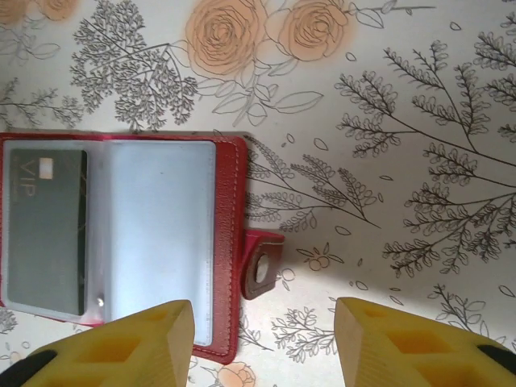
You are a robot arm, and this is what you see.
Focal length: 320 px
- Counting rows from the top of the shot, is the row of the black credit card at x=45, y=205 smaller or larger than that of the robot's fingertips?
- smaller
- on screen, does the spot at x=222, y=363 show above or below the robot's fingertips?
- below
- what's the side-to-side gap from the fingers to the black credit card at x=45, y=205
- 0.115 meters to the left
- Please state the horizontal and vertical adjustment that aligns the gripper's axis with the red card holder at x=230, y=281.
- 0.014 meters to the left / 0.024 meters down
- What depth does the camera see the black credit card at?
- 0.165 meters
